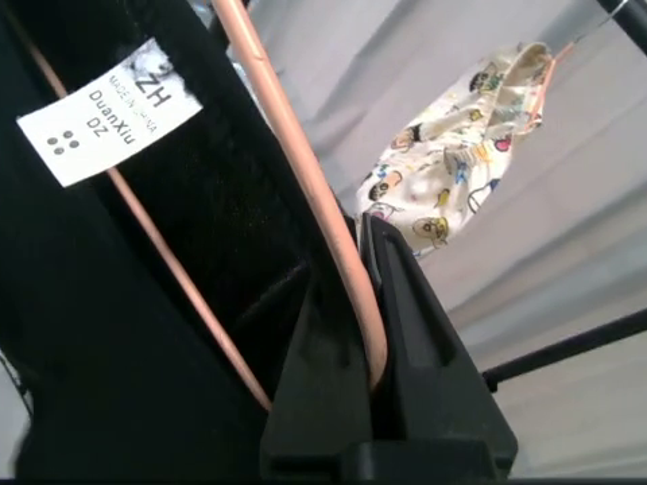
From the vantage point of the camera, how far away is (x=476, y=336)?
4.668ft

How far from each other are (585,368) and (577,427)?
0.210 metres

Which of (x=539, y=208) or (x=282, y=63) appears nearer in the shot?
(x=539, y=208)

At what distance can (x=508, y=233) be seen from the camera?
1.298m

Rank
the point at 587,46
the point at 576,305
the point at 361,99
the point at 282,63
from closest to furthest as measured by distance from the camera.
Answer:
the point at 587,46, the point at 576,305, the point at 361,99, the point at 282,63

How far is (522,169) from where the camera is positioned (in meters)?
1.236

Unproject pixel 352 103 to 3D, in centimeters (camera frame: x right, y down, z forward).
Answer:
(10.2, -50.1, 157.2)

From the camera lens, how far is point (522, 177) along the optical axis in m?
1.241

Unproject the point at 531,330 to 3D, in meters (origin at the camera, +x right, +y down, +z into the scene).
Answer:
(0.617, 0.262, 1.302)

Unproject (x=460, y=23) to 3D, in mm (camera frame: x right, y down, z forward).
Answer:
(381, -613, 1219)

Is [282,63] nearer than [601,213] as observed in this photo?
No

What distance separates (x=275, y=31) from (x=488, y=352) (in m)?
1.428

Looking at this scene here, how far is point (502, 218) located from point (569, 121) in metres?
0.321

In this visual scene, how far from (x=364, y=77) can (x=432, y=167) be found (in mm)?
1133

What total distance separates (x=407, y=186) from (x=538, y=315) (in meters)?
0.970

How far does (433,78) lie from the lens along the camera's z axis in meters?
1.327

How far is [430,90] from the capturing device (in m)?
1.347

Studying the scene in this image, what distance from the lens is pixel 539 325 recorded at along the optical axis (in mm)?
1279

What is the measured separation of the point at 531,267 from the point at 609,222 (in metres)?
0.238

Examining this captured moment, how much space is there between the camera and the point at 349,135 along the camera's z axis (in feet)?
5.340

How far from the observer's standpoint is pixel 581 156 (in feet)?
3.629

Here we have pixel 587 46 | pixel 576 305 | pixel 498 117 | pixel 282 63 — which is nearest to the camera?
pixel 498 117
